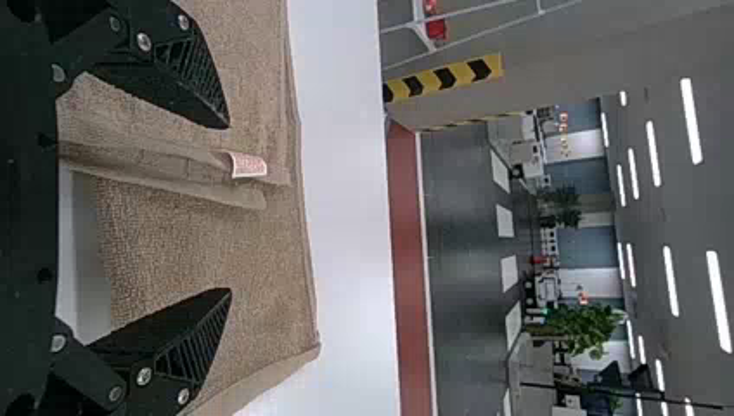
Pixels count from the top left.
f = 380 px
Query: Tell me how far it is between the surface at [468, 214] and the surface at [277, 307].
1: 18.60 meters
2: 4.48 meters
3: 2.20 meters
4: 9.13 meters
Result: 2
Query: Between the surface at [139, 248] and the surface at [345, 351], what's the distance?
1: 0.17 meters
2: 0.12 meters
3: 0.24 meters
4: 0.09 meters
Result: 3
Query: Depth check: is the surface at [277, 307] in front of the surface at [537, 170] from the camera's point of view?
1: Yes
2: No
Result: 1
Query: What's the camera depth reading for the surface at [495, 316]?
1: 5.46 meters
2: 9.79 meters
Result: 1
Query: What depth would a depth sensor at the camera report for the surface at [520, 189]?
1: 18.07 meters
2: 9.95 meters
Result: 2
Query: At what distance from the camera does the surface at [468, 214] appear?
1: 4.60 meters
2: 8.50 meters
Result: 1
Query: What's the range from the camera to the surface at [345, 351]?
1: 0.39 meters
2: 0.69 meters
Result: 1
